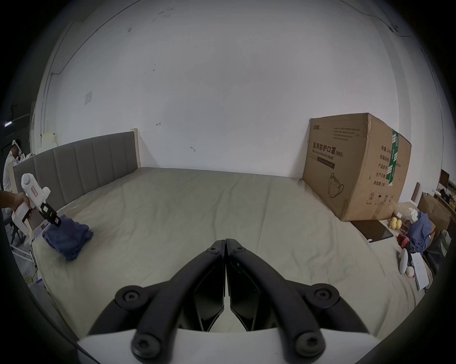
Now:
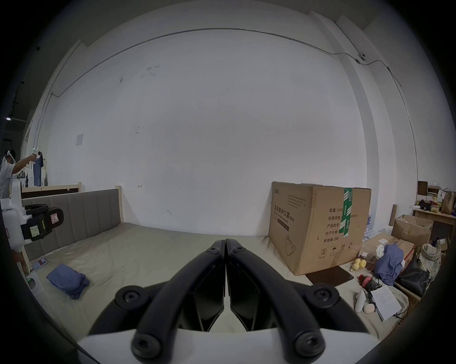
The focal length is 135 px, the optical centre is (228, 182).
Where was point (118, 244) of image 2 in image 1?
[133, 187]
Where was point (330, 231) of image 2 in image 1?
[380, 173]
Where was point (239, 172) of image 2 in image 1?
[274, 103]
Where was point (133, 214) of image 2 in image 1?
[151, 157]
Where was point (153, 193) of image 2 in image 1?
[174, 129]
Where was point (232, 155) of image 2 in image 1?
[266, 84]
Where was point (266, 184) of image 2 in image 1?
[303, 120]
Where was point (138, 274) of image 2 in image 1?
[155, 215]
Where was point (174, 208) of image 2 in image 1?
[199, 143]
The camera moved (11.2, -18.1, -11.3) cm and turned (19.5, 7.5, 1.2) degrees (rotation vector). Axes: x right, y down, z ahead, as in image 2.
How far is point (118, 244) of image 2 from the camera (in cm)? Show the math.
Same point in image 1: (133, 187)
Lens distortion: too large to triangulate
Depth by eye ≈ 68.7 cm
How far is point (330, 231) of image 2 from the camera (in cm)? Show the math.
Same point in image 1: (380, 173)
Lens distortion: too large to triangulate
Depth by eye ≈ 54.5 cm
